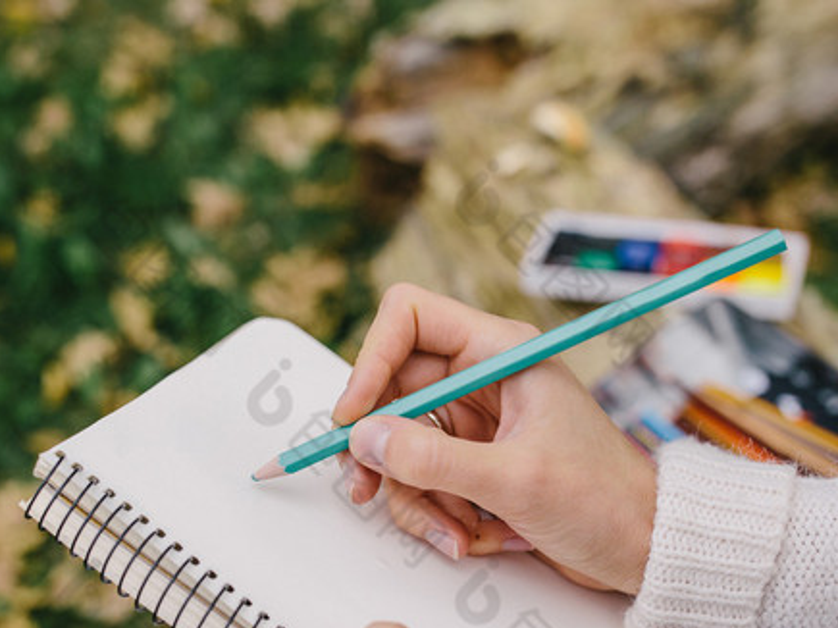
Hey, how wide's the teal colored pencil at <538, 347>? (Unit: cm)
0.7 cm
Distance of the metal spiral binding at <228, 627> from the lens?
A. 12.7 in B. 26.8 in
A
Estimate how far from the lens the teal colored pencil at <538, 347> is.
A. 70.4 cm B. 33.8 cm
B
